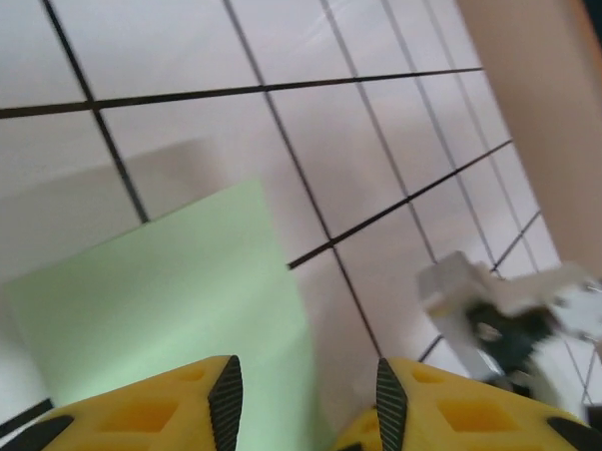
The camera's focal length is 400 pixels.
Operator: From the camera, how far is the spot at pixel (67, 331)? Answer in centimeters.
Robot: That's 13.7 centimeters.
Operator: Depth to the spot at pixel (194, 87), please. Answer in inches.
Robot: It's 7.9 inches away.
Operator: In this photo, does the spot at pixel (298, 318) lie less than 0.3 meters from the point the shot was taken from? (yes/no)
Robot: Yes
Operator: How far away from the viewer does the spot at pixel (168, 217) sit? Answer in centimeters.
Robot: About 17.3 centimeters from the camera.
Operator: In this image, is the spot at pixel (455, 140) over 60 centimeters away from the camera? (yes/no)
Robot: No
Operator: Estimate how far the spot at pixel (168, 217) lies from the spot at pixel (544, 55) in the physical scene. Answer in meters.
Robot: ~0.570 meters
